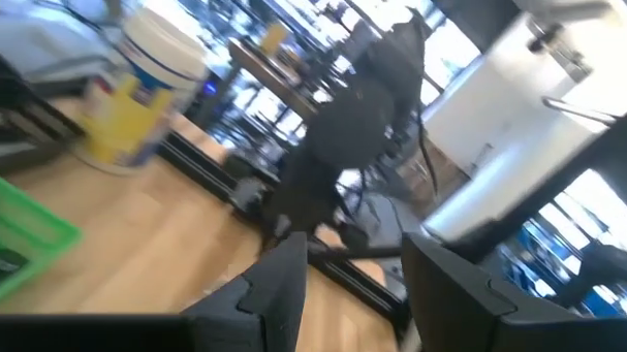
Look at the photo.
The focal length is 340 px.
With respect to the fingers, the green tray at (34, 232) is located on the left.
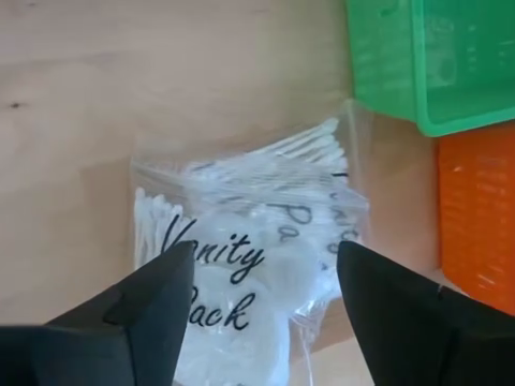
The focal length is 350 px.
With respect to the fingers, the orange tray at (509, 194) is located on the right.
